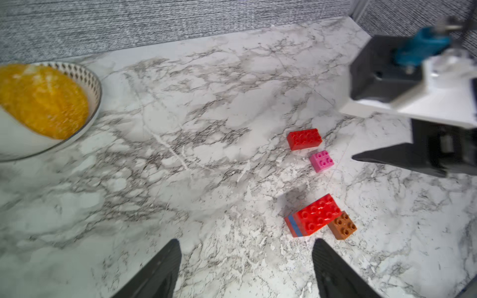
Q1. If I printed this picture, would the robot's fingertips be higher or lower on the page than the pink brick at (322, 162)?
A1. lower

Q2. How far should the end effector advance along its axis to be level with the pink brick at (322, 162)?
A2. 20.1 cm

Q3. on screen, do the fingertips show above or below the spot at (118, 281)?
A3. above

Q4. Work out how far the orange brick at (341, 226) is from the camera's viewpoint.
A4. 26.5 cm

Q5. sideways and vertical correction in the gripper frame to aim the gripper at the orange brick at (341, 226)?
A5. 15.6 cm right / 13.0 cm down

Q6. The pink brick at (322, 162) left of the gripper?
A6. no

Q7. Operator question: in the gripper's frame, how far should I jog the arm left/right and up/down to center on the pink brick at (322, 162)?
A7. 14.3 cm right / 6.5 cm down

